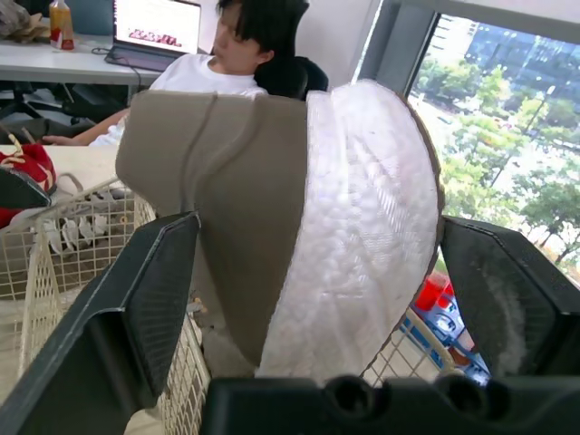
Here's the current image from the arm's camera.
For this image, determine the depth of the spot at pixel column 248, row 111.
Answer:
10.0 centimetres
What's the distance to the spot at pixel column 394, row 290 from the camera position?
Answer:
8.8 centimetres
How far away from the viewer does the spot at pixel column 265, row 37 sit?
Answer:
84.8 centimetres
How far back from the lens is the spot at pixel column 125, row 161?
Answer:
11.9 centimetres
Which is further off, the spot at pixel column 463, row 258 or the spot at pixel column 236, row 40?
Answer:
the spot at pixel column 236, row 40
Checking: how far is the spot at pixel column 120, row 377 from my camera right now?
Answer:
6.2 centimetres
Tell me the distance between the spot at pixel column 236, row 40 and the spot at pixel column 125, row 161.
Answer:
83.2 centimetres
